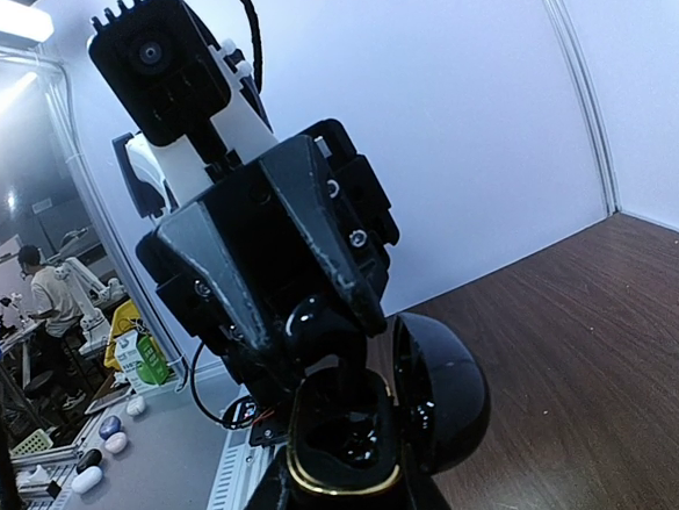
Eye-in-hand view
Compare pixel (x=385, y=457) with pixel (x=425, y=47): which one is closer to the camera?
Pixel (x=385, y=457)

Give me the depth of pixel (x=557, y=54).
644 millimetres

Does pixel (x=605, y=196) lie farther from the camera than pixel (x=268, y=333)? (Y/N)
Y

What depth does the camera see pixel (x=558, y=407) at?
357 millimetres

what's the real distance pixel (x=385, y=457) to pixel (x=557, y=54)
847 millimetres

Distance from pixel (x=558, y=407) to pixel (x=605, y=196)?
582 millimetres

Is pixel (x=352, y=453) more than 40 millimetres from where the picture was taken? (Y/N)
Y

